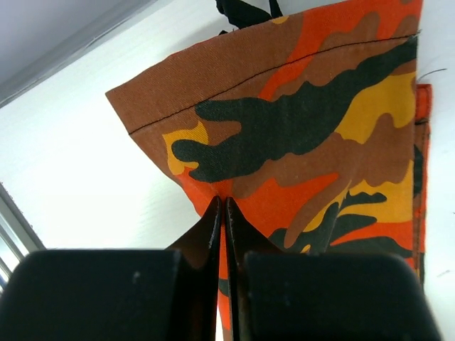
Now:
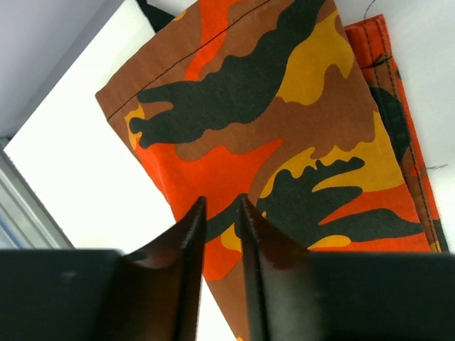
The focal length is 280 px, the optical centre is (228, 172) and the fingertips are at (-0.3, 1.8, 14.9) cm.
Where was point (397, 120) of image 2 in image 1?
[418, 171]
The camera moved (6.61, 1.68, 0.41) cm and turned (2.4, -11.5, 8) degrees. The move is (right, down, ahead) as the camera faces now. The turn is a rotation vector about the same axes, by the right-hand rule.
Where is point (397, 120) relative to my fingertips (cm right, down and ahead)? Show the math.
In image 1: (418, 171)
Lens distortion: small
Without the rotation = (418, 171) rotated by (-2.4, 11.5, -8) degrees = (512, 148)
Shift in x = 512 - 397 = 115 px
Pixels from centre = 512 - 228 = 284 px
Depth = (focal length * move right - pixels from centre * move ahead) / shift = (280 * 6.61 - 284 * 0.41) / 115 = (1850.8 - 116.44) / 115 = 1734.36 / 115 = 15.1 cm
Right of the camera = (x - centre x) * depth / focal length = (397 - 228) * 15.1 / 280 = 9.1 cm
Down from the camera = (y - centre y) * depth / focal length = (120 - 172) * 15.1 / 280 = -2.8 cm
Offset = (right, down, depth) - fingertips = (9.1, -2.8, 15.1) - (-0.3, 1.8, 14.9) = (9.4, -4.6, 0.2) cm
Between the fingers? no
